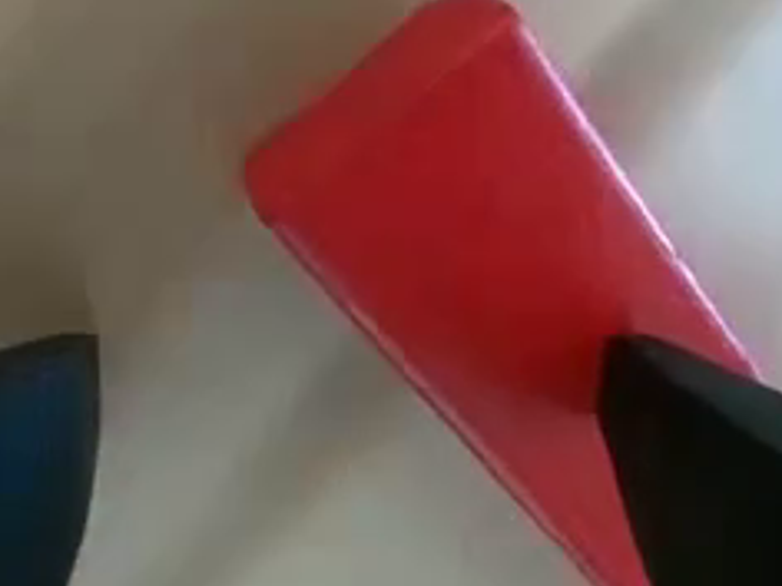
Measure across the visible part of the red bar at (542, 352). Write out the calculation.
Real size ≈ 2.7 cm
Opposite edges: (458, 429), (667, 240)
Apparent size = √((667 - 458)² + (429 - 240)²) = 282 px
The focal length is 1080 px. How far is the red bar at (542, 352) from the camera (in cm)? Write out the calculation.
Depth = focal length × real size / apparent size = 1080 × 2.7 / 282 = 10.3 cm
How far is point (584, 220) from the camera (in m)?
0.100
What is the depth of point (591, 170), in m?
0.099
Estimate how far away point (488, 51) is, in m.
0.092
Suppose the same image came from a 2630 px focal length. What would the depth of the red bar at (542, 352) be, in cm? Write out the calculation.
Depth = focal length × real size / apparent size = 2630 × 2.7 / 282 = 25.2 cm
